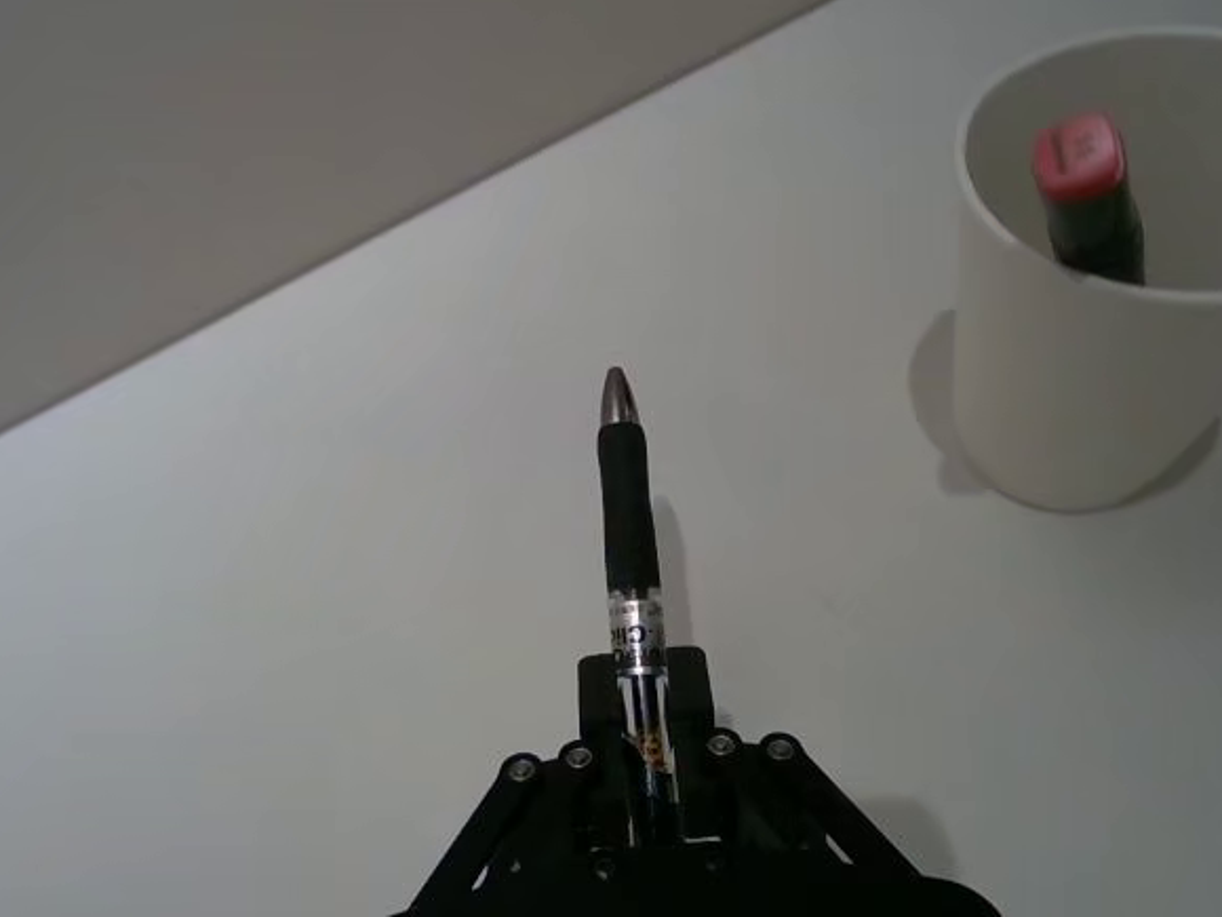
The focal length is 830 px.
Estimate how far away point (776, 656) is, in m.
0.236
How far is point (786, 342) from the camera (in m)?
0.301
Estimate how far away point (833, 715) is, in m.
0.224
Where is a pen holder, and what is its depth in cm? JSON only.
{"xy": [1090, 380], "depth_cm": 18.3}
